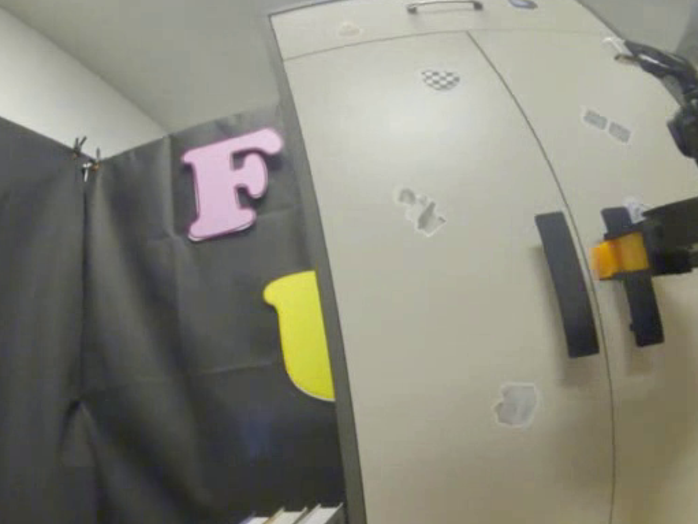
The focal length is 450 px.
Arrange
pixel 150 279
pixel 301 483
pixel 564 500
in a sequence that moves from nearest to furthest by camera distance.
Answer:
pixel 564 500
pixel 301 483
pixel 150 279

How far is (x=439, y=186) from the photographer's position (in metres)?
0.444

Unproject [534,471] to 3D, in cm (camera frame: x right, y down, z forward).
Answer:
(18.4, 20.4, 33.8)

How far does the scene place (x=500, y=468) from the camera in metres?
0.347

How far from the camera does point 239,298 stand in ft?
3.195

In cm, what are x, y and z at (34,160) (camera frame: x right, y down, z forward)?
(-82.9, -37.4, 95.9)

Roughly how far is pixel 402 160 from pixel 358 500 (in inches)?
15.67

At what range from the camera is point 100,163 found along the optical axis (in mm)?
1181

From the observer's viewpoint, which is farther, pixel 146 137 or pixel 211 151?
pixel 146 137

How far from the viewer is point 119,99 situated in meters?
1.997

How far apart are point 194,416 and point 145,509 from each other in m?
0.297

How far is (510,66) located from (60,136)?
1.646 metres

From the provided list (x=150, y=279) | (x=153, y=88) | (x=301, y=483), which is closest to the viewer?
(x=301, y=483)

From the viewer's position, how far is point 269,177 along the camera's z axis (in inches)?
42.31

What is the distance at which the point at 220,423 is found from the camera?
878 mm

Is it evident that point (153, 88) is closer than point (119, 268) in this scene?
No

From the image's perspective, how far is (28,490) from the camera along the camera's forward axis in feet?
1.910

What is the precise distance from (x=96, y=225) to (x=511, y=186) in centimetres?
104.5

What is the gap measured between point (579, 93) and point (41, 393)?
1.120 metres

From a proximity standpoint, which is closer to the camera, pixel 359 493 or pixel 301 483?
pixel 359 493

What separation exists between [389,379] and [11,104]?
1673 millimetres

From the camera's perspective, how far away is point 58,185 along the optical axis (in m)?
1.018

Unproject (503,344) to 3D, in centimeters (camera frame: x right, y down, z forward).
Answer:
(14.5, 7.9, 38.2)
